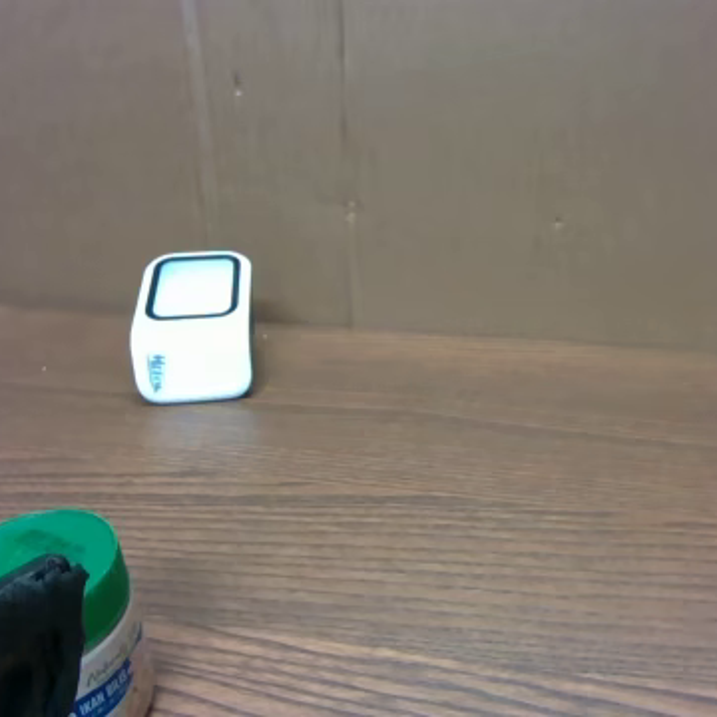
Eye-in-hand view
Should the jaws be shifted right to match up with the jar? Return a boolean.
false

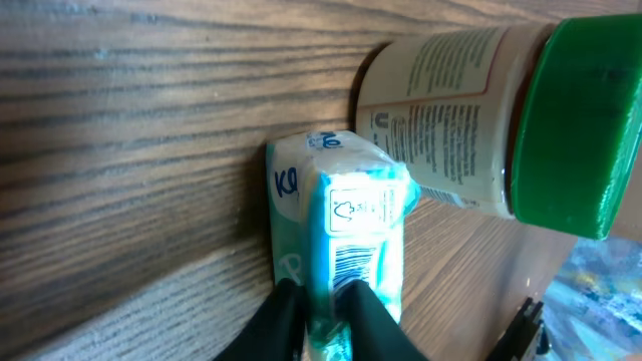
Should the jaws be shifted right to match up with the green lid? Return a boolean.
true

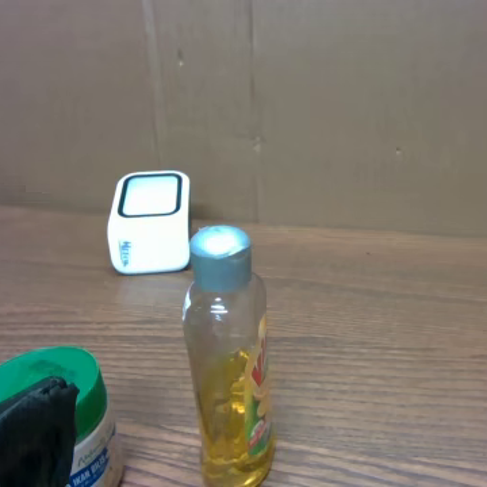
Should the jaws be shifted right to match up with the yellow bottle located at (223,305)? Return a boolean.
false

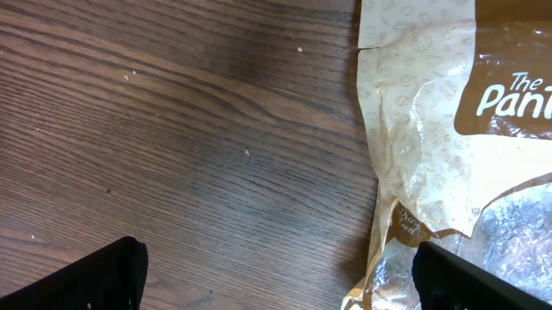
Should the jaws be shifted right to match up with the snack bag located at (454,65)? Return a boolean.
true

